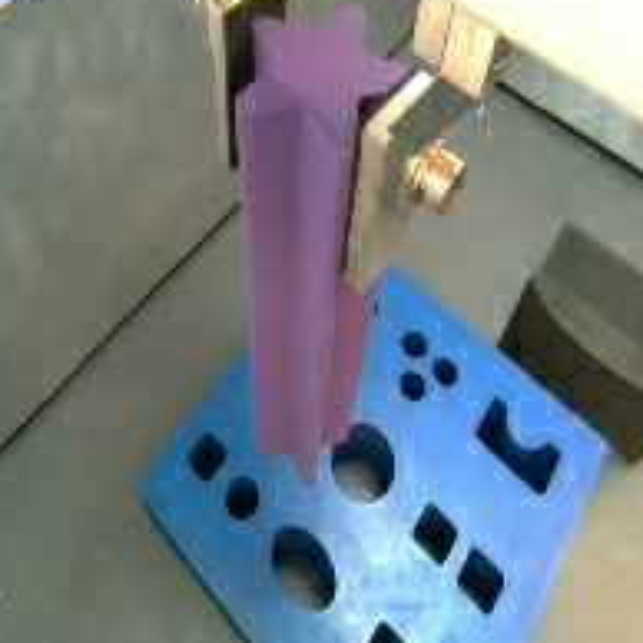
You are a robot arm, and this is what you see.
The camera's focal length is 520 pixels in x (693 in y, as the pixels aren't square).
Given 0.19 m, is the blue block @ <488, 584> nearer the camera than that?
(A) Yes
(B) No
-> B
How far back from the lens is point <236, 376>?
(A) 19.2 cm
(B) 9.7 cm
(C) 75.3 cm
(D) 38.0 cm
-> D
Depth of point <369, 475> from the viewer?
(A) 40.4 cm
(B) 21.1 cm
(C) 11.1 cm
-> A
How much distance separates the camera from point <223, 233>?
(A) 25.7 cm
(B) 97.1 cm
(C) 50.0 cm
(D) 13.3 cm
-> C
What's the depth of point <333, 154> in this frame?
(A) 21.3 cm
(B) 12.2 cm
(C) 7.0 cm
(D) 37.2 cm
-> B
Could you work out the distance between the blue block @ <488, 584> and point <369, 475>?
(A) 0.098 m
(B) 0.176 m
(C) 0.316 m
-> A
